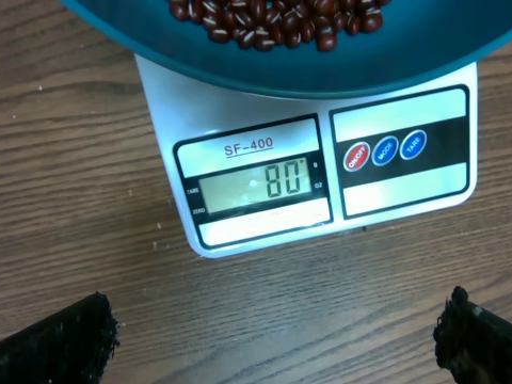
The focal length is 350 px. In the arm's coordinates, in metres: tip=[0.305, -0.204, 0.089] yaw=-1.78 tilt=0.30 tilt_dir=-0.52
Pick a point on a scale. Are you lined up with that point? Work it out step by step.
Scale: at (261, 224)
Spot straight below the gripper: (267, 231)
Gap right in the picture ≈ -0.003 m
Gap up in the picture ≈ 0.003 m
Picture right, in the arm's axes = (cos(yaw), sin(yaw)) = (cos(-1.78), sin(-1.78)) = (-0.208, -0.978)
Picture up, in the arm's axes = (-sin(yaw), cos(yaw)) = (0.978, -0.208)
Move = gap right · picture right + gap up · picture up = -0.003 · (-0.208, -0.978) + 0.003 · (0.978, -0.208) = (0.004, 0.002) m
Goal = tip + move = (0.305, -0.204) + (0.004, 0.002) = (0.309, -0.202) m
Length of the move = √(0.004² + 0.002²) = 0.004 m
Lined up (within 0.02 m)? 0.004 < 0.02, so yes
